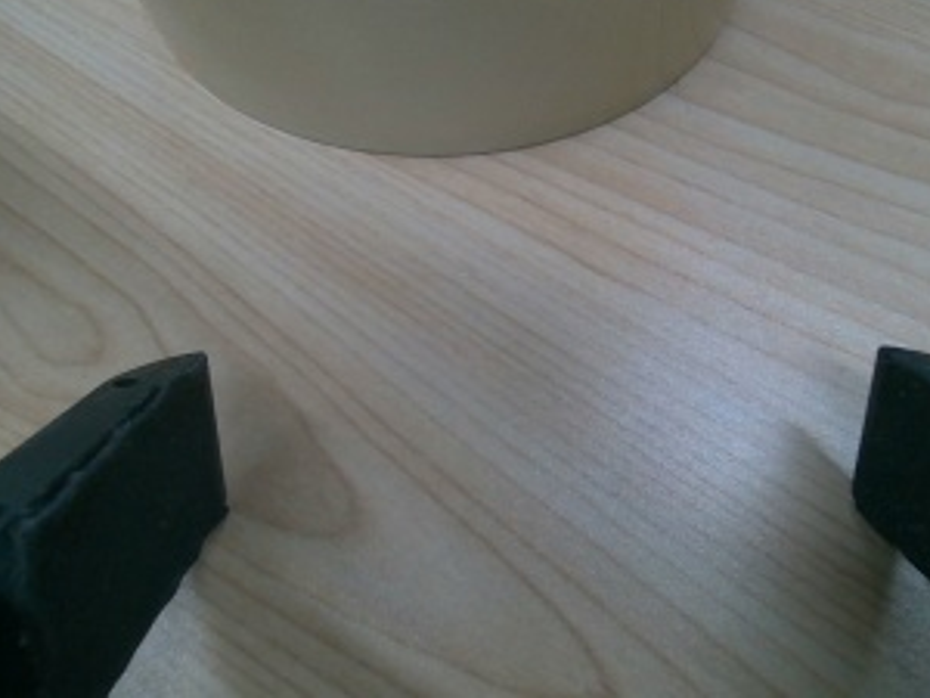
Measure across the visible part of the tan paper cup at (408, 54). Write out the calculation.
Physical size ≈ 10.0 cm
Endpoints: (178, 54), (699, 54)
Size in the image = 699 - 178 = 521 px
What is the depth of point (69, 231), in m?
0.118
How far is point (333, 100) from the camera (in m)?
0.115
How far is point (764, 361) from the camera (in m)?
0.106
